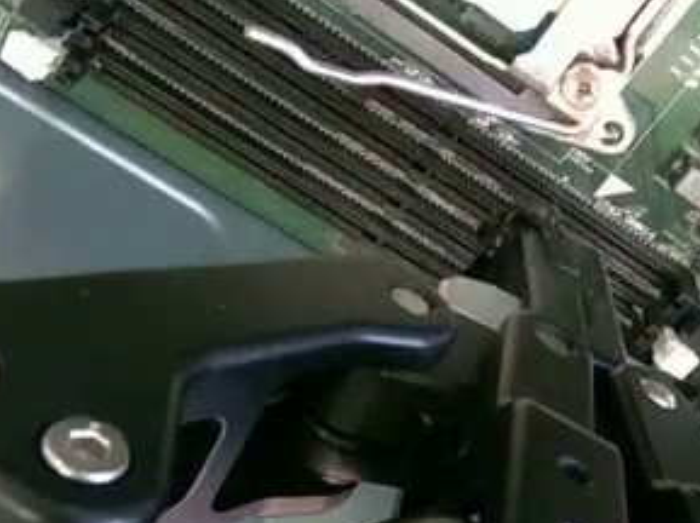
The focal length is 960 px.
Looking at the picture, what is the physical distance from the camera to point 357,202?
0.222 metres

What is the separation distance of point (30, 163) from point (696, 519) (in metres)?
0.167

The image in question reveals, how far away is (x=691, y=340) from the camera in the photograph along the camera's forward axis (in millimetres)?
207

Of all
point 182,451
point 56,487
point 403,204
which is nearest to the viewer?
point 56,487

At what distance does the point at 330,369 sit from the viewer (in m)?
0.106

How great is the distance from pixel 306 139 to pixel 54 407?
5.58 inches

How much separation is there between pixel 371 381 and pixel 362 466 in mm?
11

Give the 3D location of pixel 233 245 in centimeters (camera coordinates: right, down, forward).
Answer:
(-2.5, -0.3, 22.0)

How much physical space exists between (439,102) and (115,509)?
0.489 feet

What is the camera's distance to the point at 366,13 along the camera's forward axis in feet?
0.659

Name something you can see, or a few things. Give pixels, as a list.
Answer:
- wire lever [369, 78]

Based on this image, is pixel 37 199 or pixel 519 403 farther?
pixel 37 199

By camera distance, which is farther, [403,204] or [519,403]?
[403,204]

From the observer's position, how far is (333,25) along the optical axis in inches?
8.05

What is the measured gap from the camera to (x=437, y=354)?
11.3 cm

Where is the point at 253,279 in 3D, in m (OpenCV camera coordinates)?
(-0.010, 0.002, 0.108)

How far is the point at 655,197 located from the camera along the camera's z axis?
211 millimetres

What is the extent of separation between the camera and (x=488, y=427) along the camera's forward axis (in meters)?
0.101
